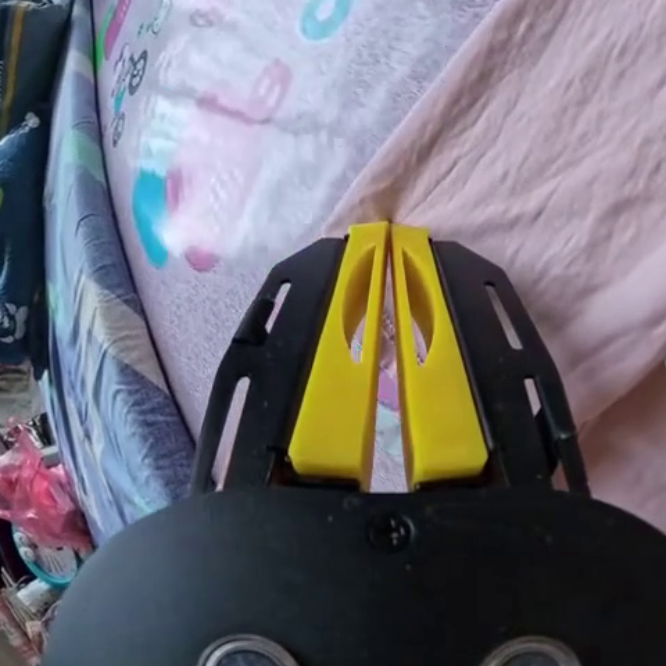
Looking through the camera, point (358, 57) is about 15.6cm away.
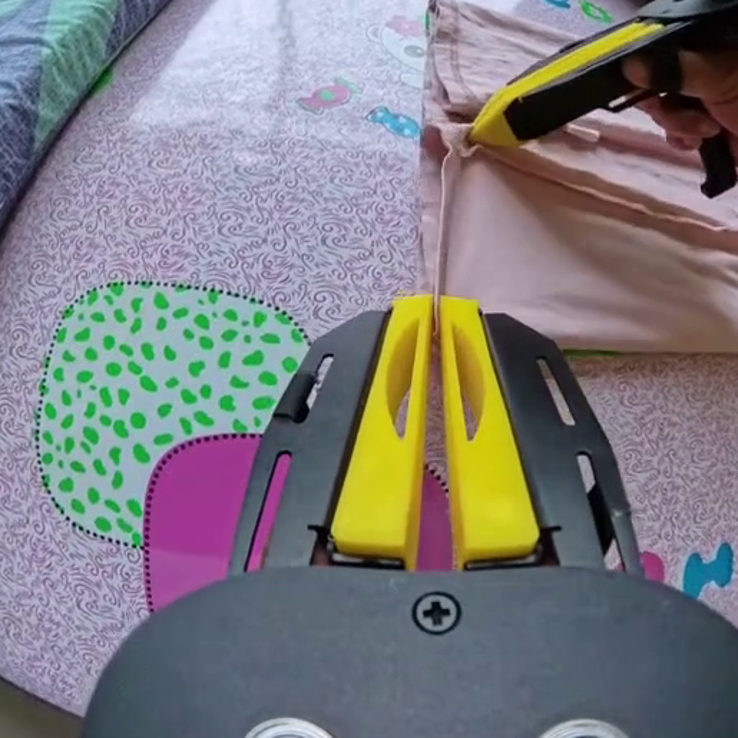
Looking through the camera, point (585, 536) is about 6.1cm away.
